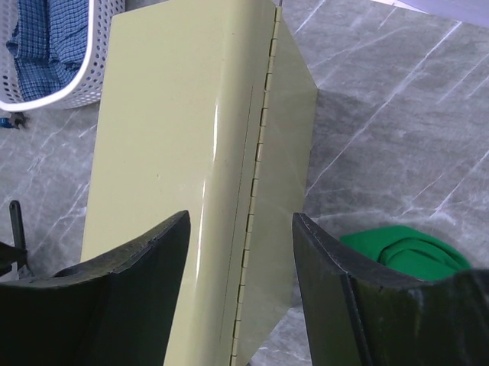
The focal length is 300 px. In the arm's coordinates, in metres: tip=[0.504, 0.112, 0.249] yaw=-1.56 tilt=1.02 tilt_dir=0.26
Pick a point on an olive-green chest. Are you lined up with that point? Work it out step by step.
Olive-green chest: at (176, 137)
Going straight down, the gripper lands at: (319, 213)
Gap right in the picture ≈ -0.065 m
Gap up in the picture ≈ 0.056 m
Picture right, in the arm's axes = (cos(yaw), sin(yaw)) = (cos(-1.56), sin(-1.56)) = (0.011, -1.000)
Picture up, in the arm's axes = (-sin(yaw), cos(yaw)) = (1.000, 0.011)
Move = gap right · picture right + gap up · picture up = -0.065 · (0.011, -1.000) + 0.056 · (1.000, 0.011) = (0.055, 0.066) m
Target = tip + move = (0.504, 0.112) + (0.055, 0.066) = (0.559, 0.178) m
Length of the move = √(0.055² + 0.066²) = 0.086 m
Lined up (within 0.02 m)? 0.086 ≥ 0.02, so no
